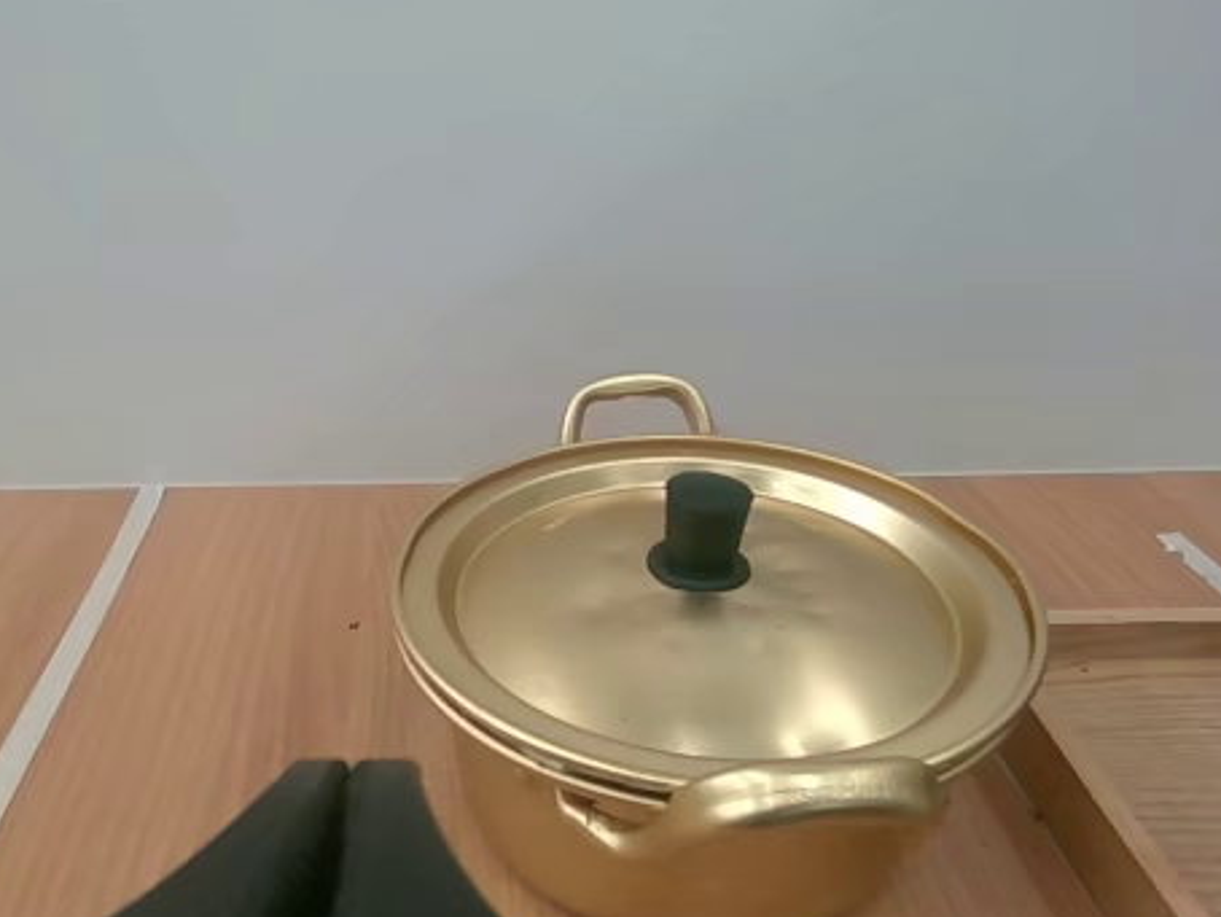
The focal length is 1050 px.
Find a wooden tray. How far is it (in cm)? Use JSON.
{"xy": [1160, 746], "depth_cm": 31.8}
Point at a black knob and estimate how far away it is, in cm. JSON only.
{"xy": [695, 557], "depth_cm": 27.4}
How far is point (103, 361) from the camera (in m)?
0.47
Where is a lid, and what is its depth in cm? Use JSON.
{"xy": [657, 611], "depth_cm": 26.9}
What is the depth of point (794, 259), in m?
0.45
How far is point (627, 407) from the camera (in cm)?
48.1
